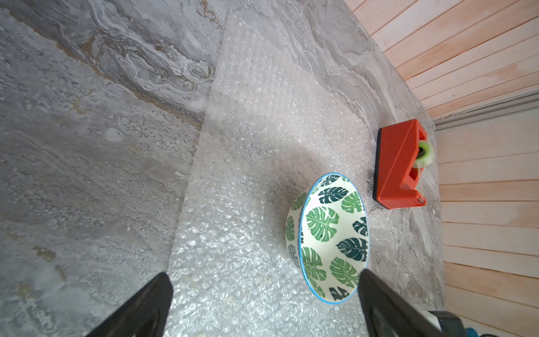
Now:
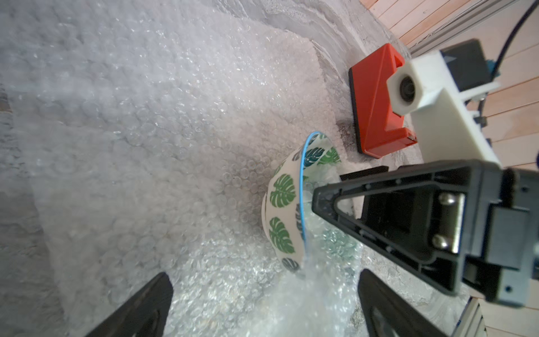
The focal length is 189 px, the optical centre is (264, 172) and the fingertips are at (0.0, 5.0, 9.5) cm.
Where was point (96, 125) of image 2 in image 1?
[212, 133]
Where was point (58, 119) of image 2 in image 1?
[194, 124]
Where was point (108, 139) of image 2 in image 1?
[216, 144]
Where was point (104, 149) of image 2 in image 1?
[212, 149]
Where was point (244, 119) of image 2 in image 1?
[296, 151]
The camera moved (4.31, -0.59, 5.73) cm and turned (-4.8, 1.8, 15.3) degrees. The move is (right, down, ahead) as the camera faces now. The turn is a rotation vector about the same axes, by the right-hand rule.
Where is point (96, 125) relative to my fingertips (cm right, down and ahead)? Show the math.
Match in image 1: (212, 133)
Lens distortion: small
With the camera's turn undone = (212, 133) rotated by (4.8, -1.8, -15.3) degrees = (194, 132)
Disparity in x = 194 - 96 = 98 px
Pixels from centre = 194 - 264 = -70 px
Depth = (focal length * move right - pixels from centre * move ahead) / disparity = (189 * 4.31 - (-70) * 5.73) / 98 = (814.59 - (-401.1)) / 98 = 1215.69 / 98 = 12.4 cm
Right of the camera: about -11.0 cm
Down from the camera: about -2.9 cm
Offset = (right, down, depth) - fingertips = (-11.0, -2.9, 12.4) - (0.0, 5.0, 9.5) = (-11.0, -7.9, 2.9) cm
Is that point where the fingertips would close? no
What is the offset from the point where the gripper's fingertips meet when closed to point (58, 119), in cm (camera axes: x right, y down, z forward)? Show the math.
Match in image 1: (194, 124)
Lens distortion: small
With the camera's turn undone = (194, 124) rotated by (4.8, -1.8, -15.3) degrees = (173, 128)
Disparity in x = 173 - 58 = 115 px
Pixels from centre = 173 - 264 = -91 px
Depth = (focal length * move right - pixels from centre * move ahead) / disparity = (189 * 4.31 - (-91) * 5.73) / 115 = (814.59 - (-521.43)) / 115 = 1336.02 / 115 = 11.6 cm
Right of the camera: about -12.7 cm
Down from the camera: about -3.1 cm
Offset = (right, down, depth) - fingertips = (-12.7, -3.1, 11.6) - (0.0, 5.0, 9.5) = (-12.7, -8.1, 2.1) cm
Is that point where the fingertips would close? no
